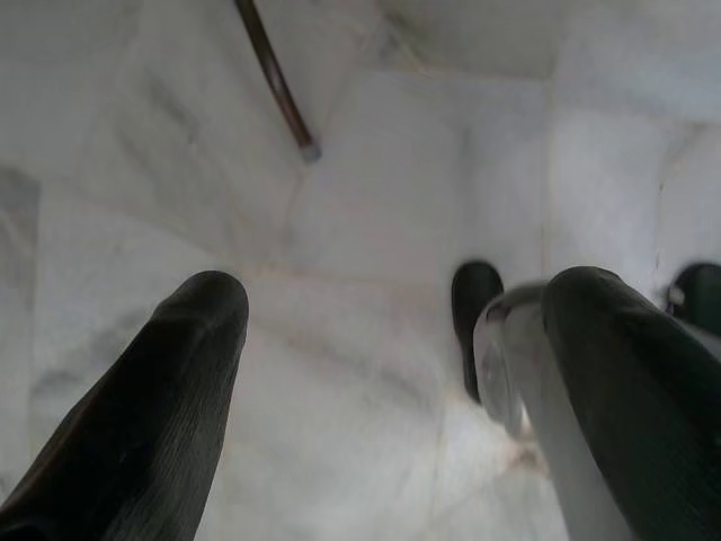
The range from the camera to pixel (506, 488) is 613mm.
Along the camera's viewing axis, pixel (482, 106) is 594mm out.
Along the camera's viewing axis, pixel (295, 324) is 617mm out.
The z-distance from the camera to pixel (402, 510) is 619mm.
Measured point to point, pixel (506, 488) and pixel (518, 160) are 437mm apart.
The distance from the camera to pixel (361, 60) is 598mm.
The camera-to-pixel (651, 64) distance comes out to 581mm.
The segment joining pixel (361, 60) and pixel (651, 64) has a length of 368mm.
